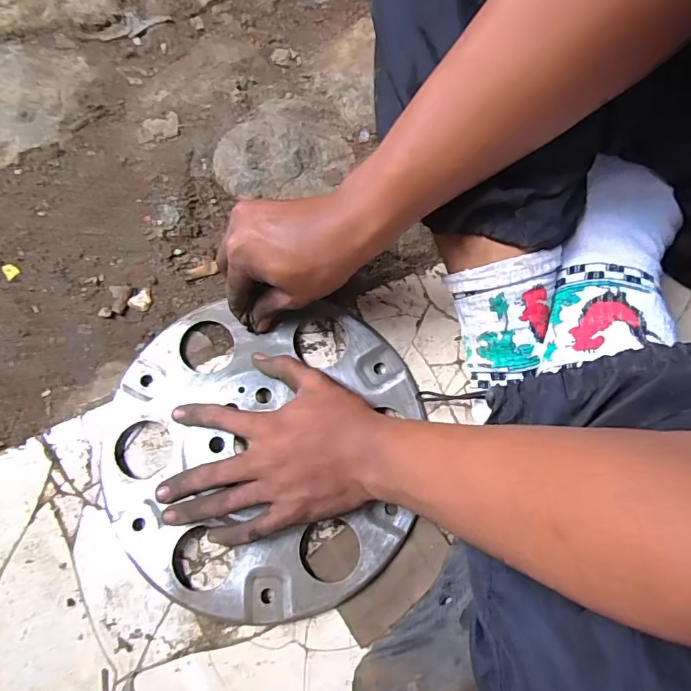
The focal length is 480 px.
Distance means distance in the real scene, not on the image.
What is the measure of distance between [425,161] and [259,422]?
218mm

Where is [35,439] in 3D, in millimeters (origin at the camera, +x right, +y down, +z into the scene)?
(-260, 79, 406)

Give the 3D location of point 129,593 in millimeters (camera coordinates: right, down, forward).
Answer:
(-166, 192, 374)

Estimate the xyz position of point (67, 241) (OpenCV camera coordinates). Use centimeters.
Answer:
(-26.4, -9.9, 46.0)

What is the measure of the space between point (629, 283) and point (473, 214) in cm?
11.9

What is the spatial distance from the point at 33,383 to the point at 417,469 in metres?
0.34

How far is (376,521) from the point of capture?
389 mm

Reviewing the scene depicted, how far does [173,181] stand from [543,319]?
36.5 centimetres

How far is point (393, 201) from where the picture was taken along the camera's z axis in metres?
0.31

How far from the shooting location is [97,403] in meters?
0.41

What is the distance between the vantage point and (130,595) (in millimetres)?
374

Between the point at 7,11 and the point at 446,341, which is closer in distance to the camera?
the point at 446,341

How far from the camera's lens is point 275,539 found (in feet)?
1.25

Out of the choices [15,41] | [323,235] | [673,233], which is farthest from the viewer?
[15,41]

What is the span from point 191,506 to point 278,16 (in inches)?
20.74

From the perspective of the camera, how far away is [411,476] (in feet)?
0.97

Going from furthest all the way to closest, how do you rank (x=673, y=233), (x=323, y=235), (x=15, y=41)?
1. (x=15, y=41)
2. (x=673, y=233)
3. (x=323, y=235)

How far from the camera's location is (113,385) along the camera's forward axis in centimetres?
41.8

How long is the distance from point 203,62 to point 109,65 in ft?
0.33

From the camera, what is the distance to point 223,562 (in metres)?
0.39

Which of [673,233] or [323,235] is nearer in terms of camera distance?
[323,235]

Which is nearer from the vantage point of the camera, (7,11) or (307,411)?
(307,411)

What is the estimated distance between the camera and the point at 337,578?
1.233 ft
